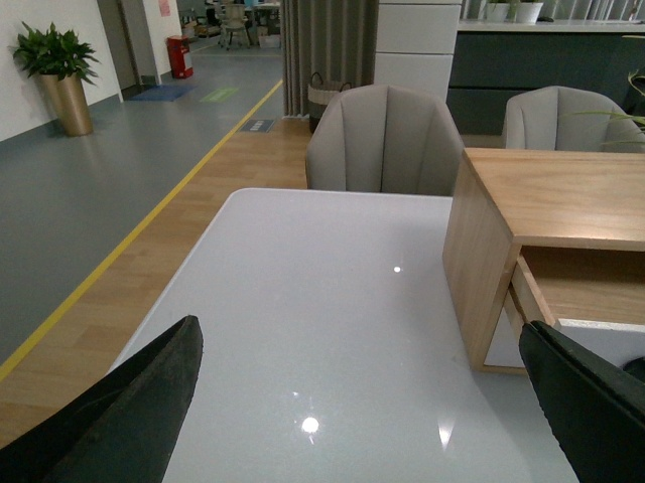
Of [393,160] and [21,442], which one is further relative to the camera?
[393,160]

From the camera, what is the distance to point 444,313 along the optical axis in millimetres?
603

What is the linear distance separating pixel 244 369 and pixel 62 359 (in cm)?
126.2

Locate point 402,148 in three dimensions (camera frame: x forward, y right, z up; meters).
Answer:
(1.163, 0.233, 0.286)

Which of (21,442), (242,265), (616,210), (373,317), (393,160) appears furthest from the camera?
(393,160)

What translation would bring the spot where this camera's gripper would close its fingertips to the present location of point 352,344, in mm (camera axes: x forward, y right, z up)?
(454, 33, -113)

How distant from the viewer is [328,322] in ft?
1.946

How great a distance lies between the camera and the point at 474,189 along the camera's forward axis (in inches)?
20.82

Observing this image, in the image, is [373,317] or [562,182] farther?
[373,317]

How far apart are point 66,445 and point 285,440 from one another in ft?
1.376

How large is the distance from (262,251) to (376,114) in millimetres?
608

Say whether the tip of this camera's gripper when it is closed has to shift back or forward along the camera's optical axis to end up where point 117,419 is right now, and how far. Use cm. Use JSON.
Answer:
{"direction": "back", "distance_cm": 3.5}

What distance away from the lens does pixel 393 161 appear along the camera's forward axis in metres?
1.191

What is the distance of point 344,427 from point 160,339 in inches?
16.18

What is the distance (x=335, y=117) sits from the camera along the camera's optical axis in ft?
3.690

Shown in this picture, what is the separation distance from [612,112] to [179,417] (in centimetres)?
139.6

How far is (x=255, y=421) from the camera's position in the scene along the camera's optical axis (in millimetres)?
456

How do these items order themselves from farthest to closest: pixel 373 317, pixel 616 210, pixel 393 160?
pixel 393 160, pixel 373 317, pixel 616 210

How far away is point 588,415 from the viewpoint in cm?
7.8

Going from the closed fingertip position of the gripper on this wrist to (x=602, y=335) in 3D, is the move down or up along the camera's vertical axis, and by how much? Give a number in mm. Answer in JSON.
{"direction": "down", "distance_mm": 48}

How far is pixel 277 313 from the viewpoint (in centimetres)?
61.1

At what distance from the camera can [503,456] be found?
423 mm

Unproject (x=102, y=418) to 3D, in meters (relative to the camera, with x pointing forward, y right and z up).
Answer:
(0.065, -0.036, -0.028)

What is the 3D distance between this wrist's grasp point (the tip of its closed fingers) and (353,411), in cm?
40.5

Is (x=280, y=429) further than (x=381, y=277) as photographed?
No

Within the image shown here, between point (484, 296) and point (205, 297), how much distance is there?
412 millimetres

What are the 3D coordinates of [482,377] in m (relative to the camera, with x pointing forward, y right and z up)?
(0.502, 0.201, -0.164)
